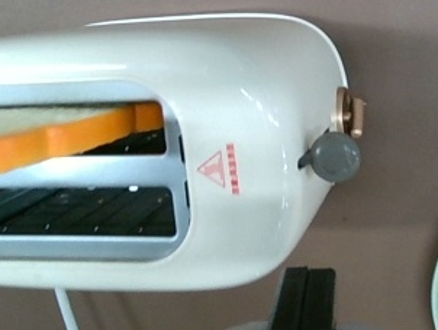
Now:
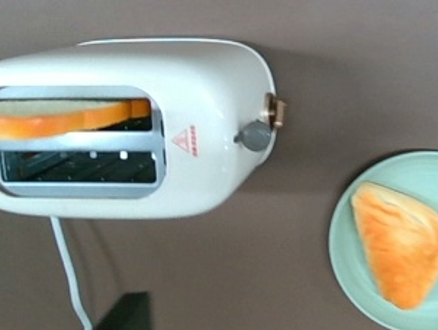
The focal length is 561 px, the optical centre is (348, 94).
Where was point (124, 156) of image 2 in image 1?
[133, 189]
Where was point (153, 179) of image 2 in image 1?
[171, 230]
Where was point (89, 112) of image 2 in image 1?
[55, 130]
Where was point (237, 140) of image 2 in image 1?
[302, 164]
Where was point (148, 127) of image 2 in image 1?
[161, 147]
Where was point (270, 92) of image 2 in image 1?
[343, 86]
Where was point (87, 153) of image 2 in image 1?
[76, 187]
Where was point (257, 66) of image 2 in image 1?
[323, 48]
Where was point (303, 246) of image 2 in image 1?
[392, 300]
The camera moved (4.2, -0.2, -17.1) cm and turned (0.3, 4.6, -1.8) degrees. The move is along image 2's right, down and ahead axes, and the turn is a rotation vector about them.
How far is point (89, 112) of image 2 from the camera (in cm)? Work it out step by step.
In image 1: (55, 130)
Lens distortion: small
Corrected for the turn = (55, 130) rotated by (-0.3, -4.6, 1.8) degrees = (-6, 124)
Disparity in x = -6 − 89 = -95 px
Pixels from centre = -6 − 348 = -354 px
Depth = (focal length × move right − pixels from centre × move ahead) / disparity = (561 × 4.2 − (-354) × (-17.1)) / (-95) = (2356.2 − 6053.4) / (-95) = -3697.2 / (-95) = 38.9 cm
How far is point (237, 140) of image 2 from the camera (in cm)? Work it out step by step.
In image 1: (302, 164)
Lens distortion: small
Corrected for the turn = (302, 164) rotated by (-0.3, -4.6, 1.8) degrees = (254, 165)
Disparity in y = 165 − 140 = 25 px
Pixels from centre = 165 − 94 = 71 px
Depth = (focal length × move down − pixels from centre × move ahead) / disparity = (561 × (-0.2) − 71 × (-17.1)) / 25 = (-112.2 − (-1214.1)) / 25 = 1101.9 / 25 = 44.1 cm
